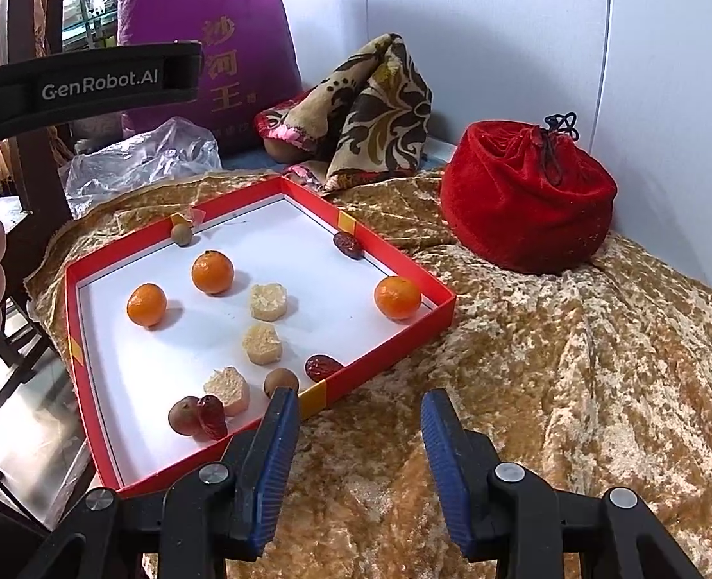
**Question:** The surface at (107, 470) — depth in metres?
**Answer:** 0.184

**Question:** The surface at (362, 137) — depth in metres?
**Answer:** 0.423

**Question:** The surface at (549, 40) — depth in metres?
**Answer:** 0.333

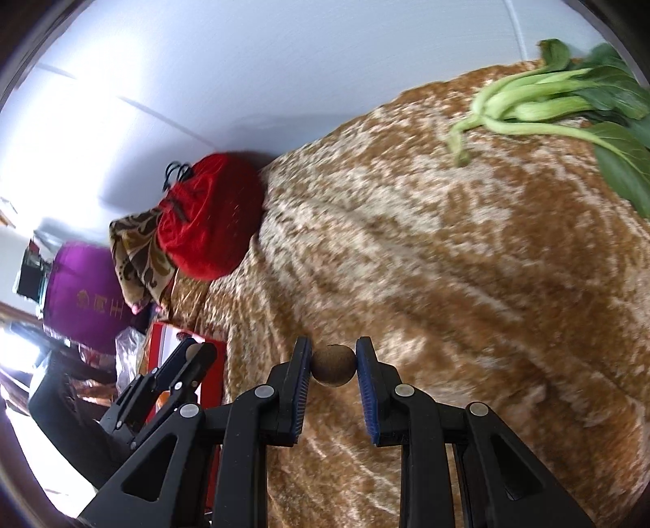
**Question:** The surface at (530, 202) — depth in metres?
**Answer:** 0.117

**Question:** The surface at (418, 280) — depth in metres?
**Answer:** 0.146

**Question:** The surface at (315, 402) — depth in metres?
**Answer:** 0.188

